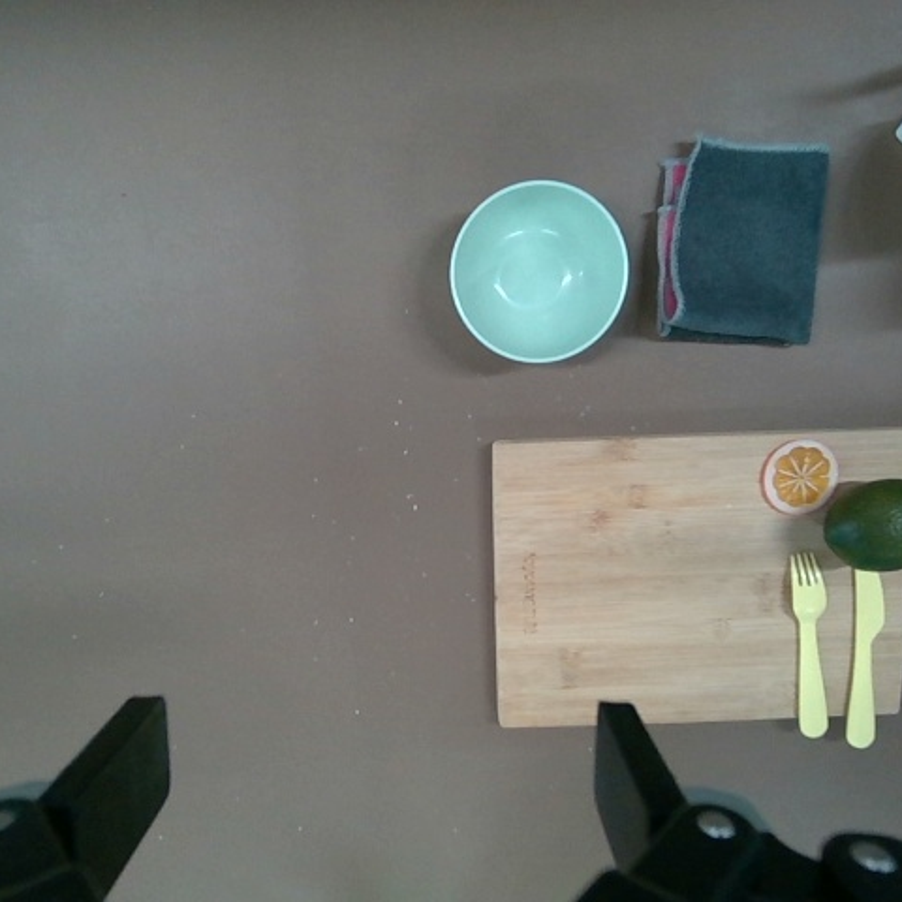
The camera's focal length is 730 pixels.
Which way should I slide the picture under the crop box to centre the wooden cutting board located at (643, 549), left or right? left
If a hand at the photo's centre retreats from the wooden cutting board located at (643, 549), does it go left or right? left
